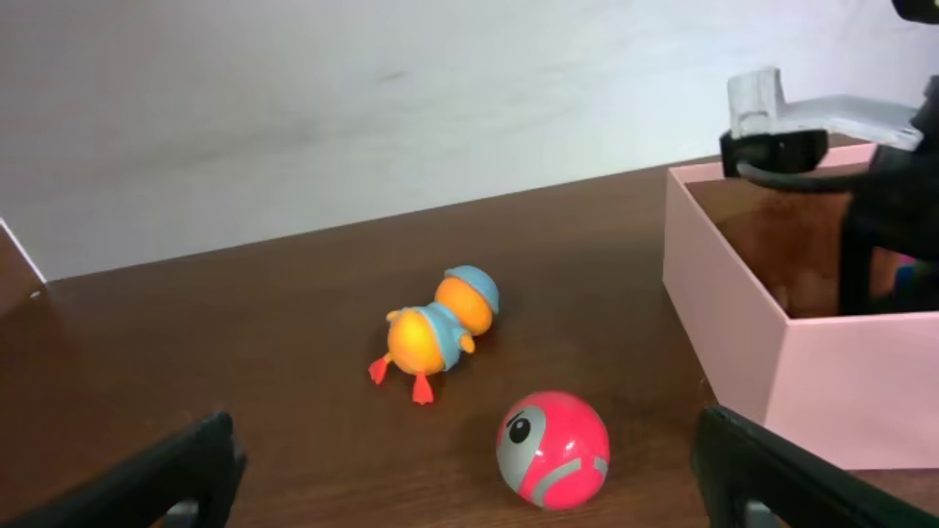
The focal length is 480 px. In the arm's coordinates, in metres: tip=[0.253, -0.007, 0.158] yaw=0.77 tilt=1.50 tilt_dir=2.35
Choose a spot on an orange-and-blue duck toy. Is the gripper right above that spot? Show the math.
Orange-and-blue duck toy: at (432, 330)
Spot straight below the gripper: below the picture
Offset right in the picture ~ -0.048 m
Offset up in the picture ~ 0.202 m
Picture right, in the arm's axes = (cos(yaw), sin(yaw)) = (cos(0.77), sin(0.77)) = (0.718, 0.696)
Picture up, in the arm's axes = (-sin(yaw), cos(yaw)) = (-0.696, 0.718)
Move = offset right * picture right + offset up * picture up = -0.048 * (0.718, 0.696) + 0.202 * (-0.696, 0.718) = (-0.175, 0.112) m
New position = tip + move = (0.253, -0.007) + (-0.175, 0.112) = (0.078, 0.105) m
Distance to move = sqrt((-0.175)**2 + 0.112**2) = 0.208 m
Lined up (within 0.02 m)? 0.208 >= 0.02, so no
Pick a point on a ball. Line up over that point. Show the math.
Ball: at (552, 445)
Spot straight below the gripper: below the picture
Offset right in the picture ~ 0.020 m
Offset up in the picture ~ 0.087 m
Picture right, in the arm's axes = (cos(yaw), sin(yaw)) = (cos(0.77), sin(0.77)) = (0.718, 0.696)
Picture up, in the arm's axes = (-sin(yaw), cos(yaw)) = (-0.696, 0.718)
Move = offset right * picture right + offset up * picture up = 0.020 * (0.718, 0.696) + 0.087 * (-0.696, 0.718) = (-0.046, 0.076) m
New position = tip + move = (0.253, -0.007) + (-0.046, 0.076) = (0.207, 0.069) m
Distance to move = sqrt((-0.046)**2 + 0.076**2) = 0.089 m
Lined up already (within 0.02 m)? 0.089 >= 0.02, so no
